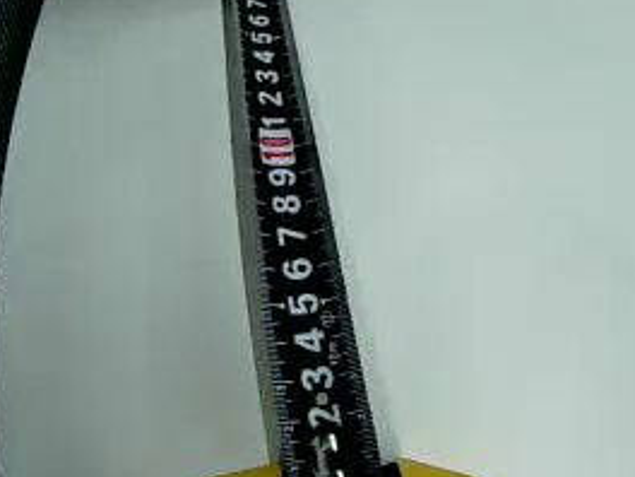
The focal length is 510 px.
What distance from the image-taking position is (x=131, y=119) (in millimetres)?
176

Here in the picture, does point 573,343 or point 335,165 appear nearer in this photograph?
point 573,343

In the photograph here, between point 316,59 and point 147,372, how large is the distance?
0.123 m

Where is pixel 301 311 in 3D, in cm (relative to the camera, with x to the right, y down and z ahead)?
(-0.4, 1.9, 13.0)

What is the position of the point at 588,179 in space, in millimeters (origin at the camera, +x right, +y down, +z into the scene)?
(93, -19, 157)

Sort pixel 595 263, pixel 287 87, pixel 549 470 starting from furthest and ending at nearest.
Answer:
pixel 287 87 > pixel 595 263 > pixel 549 470

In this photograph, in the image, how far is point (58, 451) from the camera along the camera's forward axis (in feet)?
0.440

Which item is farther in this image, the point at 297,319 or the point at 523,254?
the point at 523,254

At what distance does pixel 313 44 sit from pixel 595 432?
6.53 inches

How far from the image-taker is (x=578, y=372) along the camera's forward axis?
135 millimetres

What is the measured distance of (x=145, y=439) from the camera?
0.444 ft

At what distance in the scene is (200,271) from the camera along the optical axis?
153 mm

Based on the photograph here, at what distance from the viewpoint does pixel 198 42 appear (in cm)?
18.8

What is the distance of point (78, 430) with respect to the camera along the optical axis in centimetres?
13.7

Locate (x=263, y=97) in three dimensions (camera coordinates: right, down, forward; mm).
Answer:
(-18, -47, 164)

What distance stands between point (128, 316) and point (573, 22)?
0.676 ft

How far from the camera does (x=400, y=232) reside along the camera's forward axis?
0.154 m

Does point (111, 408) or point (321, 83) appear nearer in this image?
point (111, 408)

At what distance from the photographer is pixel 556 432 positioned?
129 millimetres

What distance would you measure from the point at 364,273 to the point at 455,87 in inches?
3.03

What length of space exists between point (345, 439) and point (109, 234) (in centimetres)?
10.0

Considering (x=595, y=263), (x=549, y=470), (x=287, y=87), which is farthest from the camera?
(x=287, y=87)

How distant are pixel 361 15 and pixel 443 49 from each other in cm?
3.6
